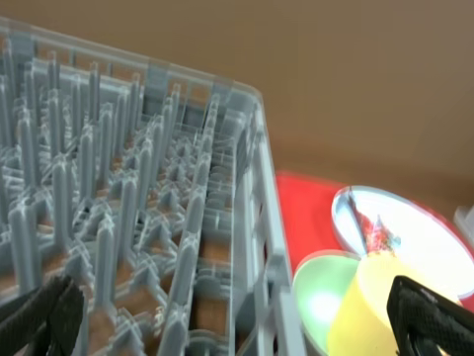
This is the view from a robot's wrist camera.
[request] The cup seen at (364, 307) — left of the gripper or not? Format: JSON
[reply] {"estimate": false}
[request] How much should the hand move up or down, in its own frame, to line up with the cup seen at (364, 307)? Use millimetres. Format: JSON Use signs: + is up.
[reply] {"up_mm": -96}
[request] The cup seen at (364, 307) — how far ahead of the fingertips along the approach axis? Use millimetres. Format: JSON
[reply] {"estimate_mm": 81}
